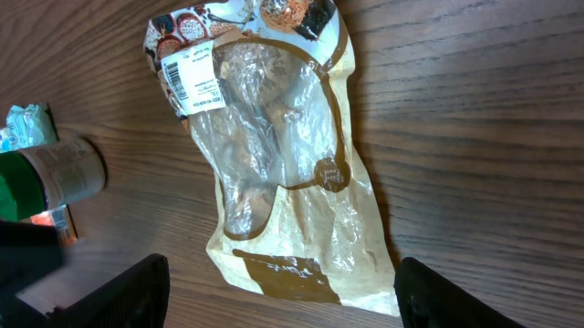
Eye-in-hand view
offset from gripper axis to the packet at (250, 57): Left by 2.2 cm, then up by 5.6 cm.
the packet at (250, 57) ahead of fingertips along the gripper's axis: 9.7 cm.
